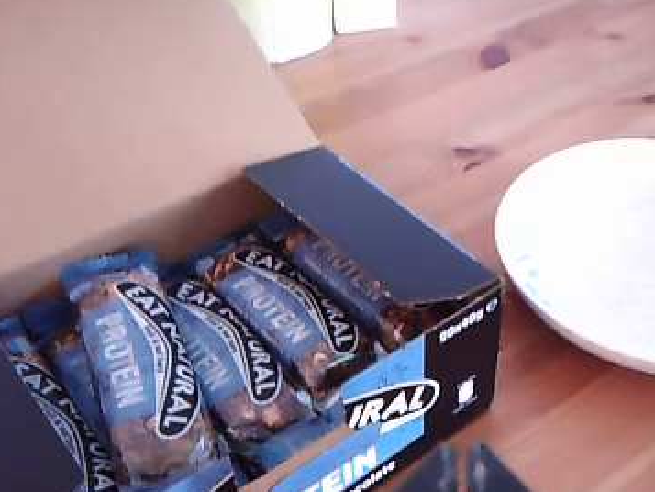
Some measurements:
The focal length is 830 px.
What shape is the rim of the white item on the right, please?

Its visible rim is curved, as if it were round.

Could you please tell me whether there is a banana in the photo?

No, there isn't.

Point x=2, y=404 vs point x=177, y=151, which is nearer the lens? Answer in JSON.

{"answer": "point x=2, y=404"}

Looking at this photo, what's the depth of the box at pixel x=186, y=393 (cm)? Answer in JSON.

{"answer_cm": 32.4}

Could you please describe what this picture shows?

An open cardboard box of wrapped Eat Natural protein bars sits on a wooden table beside a white dish.

